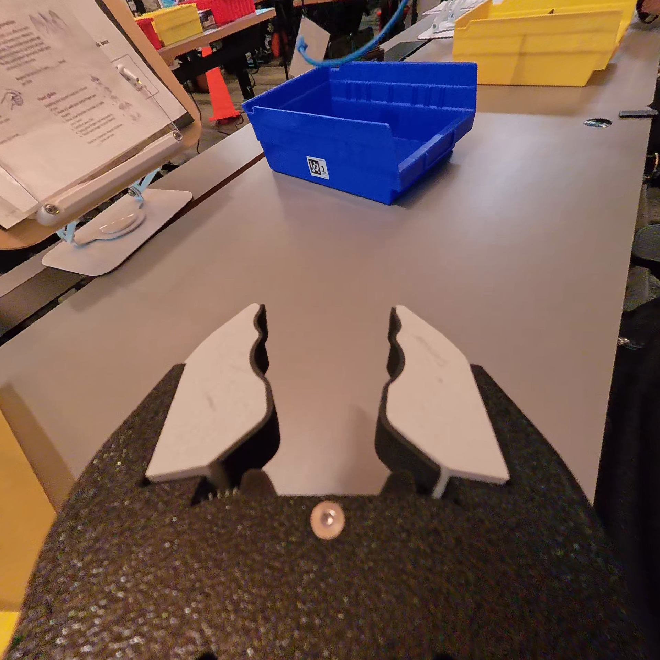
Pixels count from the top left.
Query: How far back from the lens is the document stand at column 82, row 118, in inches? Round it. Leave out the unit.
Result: 13
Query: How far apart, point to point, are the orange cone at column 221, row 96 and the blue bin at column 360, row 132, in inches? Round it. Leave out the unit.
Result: 138
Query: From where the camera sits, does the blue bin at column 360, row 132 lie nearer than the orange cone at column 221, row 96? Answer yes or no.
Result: yes
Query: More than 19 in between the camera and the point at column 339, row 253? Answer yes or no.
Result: no
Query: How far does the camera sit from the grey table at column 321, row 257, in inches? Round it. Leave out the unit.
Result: 14
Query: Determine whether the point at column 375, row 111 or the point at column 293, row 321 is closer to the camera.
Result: point at column 293, row 321
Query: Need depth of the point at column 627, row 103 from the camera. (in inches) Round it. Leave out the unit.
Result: 18
